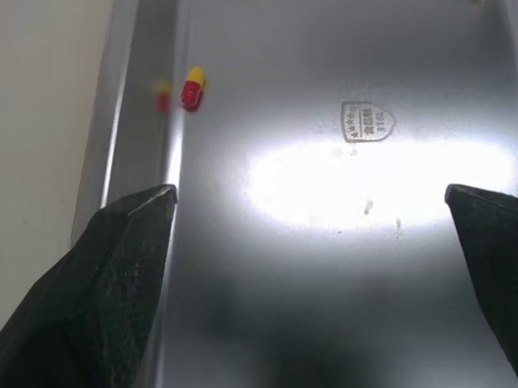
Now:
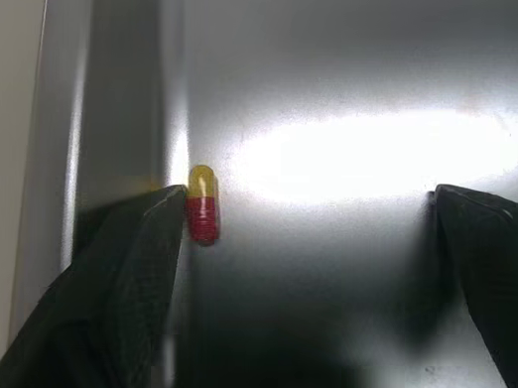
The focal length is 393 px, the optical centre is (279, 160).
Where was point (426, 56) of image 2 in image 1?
[338, 13]
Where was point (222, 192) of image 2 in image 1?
[211, 82]
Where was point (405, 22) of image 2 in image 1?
out of view
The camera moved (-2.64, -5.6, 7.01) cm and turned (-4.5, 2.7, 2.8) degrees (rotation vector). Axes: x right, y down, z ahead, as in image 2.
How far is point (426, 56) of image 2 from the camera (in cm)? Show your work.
Match in image 1: (338, 13)
Lens distortion: small
Without the rotation = (338, 13) rotated by (4.5, -2.7, -2.8) degrees = (313, -25)
Disparity in x = 313 - 426 = -113 px
Pixels from centre = 313 - 279 = 34 px
Depth = (focal length * move right - pixels from centre * move ahead) / disparity = (393 * (-2.64) - 34 * 7.01) / (-113) = (-1037.52 - 238.34) / (-113) = -1275.86 / (-113) = 11.3 cm
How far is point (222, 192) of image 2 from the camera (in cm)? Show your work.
Match in image 1: (211, 82)
Lens distortion: small
Without the rotation = (211, 82) rotated by (4.5, -2.7, -2.8) degrees = (186, 52)
Disparity in y = 52 - 192 = -140 px
Pixels from centre = 52 - 160 = -108 px
Depth = (focal length * move down - pixels from centre * move ahead) / disparity = (393 * (-5.6) - (-108) * 7.01) / (-140) = (-2200.8 - (-757.08)) / (-140) = -1443.72 / (-140) = 10.3 cm
